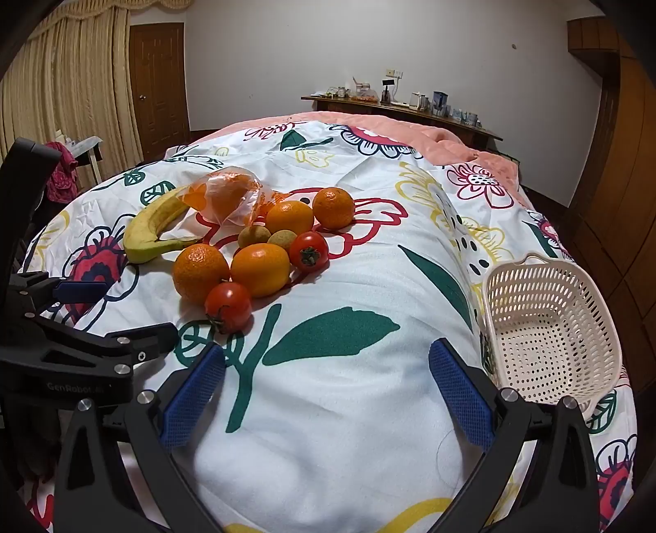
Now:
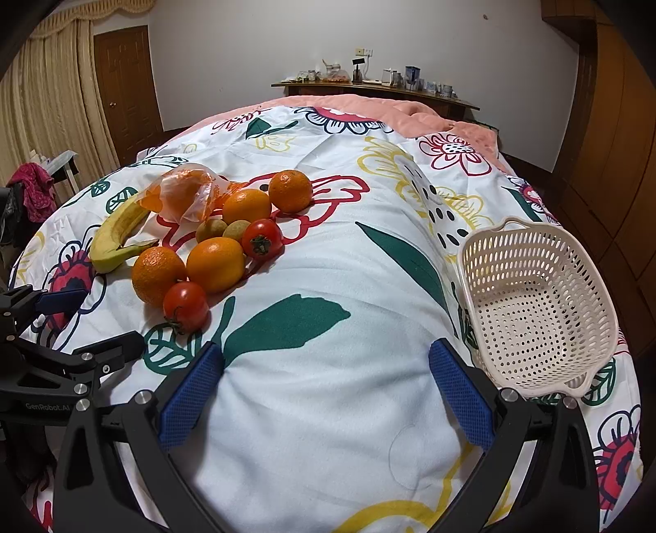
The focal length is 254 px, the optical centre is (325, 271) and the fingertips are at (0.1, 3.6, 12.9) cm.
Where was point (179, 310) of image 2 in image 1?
[225, 308]
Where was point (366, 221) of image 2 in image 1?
[407, 245]
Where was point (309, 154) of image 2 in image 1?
[348, 173]
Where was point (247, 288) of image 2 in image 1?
[293, 297]
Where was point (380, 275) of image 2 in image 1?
[423, 296]
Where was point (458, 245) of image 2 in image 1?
[479, 275]
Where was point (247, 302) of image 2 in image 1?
[294, 310]
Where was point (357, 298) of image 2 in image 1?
[405, 313]
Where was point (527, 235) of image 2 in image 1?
[545, 270]
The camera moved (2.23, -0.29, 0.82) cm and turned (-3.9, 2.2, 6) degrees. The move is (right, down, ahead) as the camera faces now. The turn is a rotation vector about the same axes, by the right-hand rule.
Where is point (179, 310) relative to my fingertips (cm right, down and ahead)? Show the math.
In image 1: (225, 308)
Lens distortion: too large to triangulate
Depth by eye ≈ 12.1 cm
Right of the camera ≈ -8.0 cm
Down from the camera ≈ 2.1 cm
From the fingertips = (right, down, depth) - fingertips = (-8.0, 2.1, 12.1) - (0.1, 3.6, 12.9) = (-8.1, -1.5, -0.8) cm
Would the fingertips close on that exact spot? no
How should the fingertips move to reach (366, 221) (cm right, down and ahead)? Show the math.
In image 1: (407, 245)
Lens distortion: too large to triangulate
Depth by eye ≈ 17.4 cm
Right of the camera = (x - centre x) * depth / focal length = (366 - 325) * 17.4 / 254 = 2.8 cm
Down from the camera = (y - centre y) * depth / focal length = (221 - 271) * 17.4 / 254 = -3.4 cm
From the fingertips = (right, down, depth) - fingertips = (2.8, -3.4, 17.4) - (0.1, 3.6, 12.9) = (2.7, -7.0, 4.5) cm
Would the fingertips close on that exact spot? no
